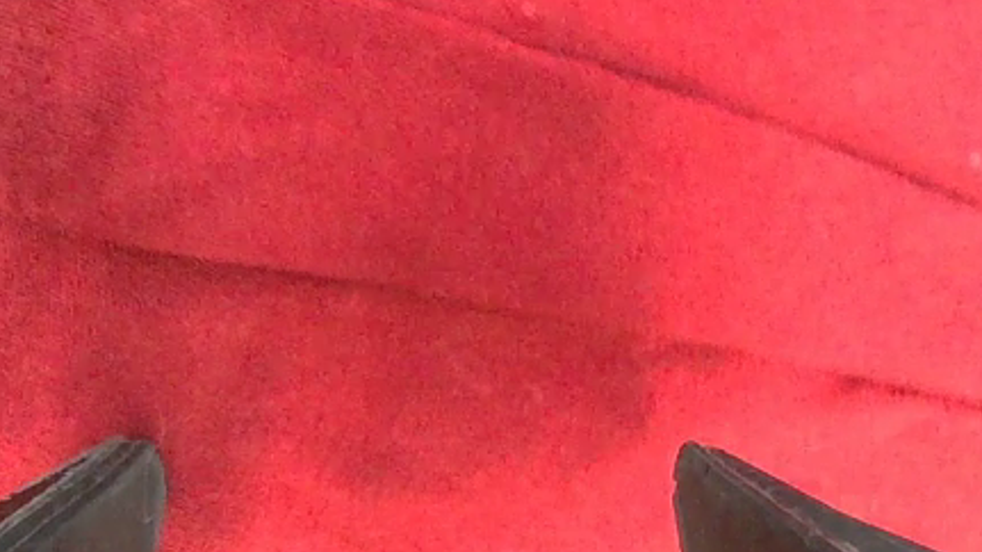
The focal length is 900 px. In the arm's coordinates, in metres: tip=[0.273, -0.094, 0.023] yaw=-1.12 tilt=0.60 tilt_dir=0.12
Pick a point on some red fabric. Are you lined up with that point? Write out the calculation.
Red fabric: pixel (424, 165)
Going straight down, the gripper lands at: (408, 453)
Gap right in the picture: about 0.003 m
Gap up in the picture: about 0.049 m
Picture right, in the arm's axes = (cos(yaw), sin(yaw)) = (cos(-1.12), sin(-1.12)) = (0.436, -0.900)
Picture up, in the arm's axes = (-sin(yaw), cos(yaw)) = (0.900, 0.436)
Move = gap right * picture right + gap up * picture up = 0.003 * (0.436, -0.900) + 0.049 * (0.900, 0.436) = (0.045, 0.019) m
New position = tip + move = (0.273, -0.094) + (0.045, 0.019) = (0.318, -0.075) m
Length of the move = sqrt(0.045^2 + 0.019^2) = 0.049 m
Lined up (within 0.02 m)? 0.049 >= 0.02, so no
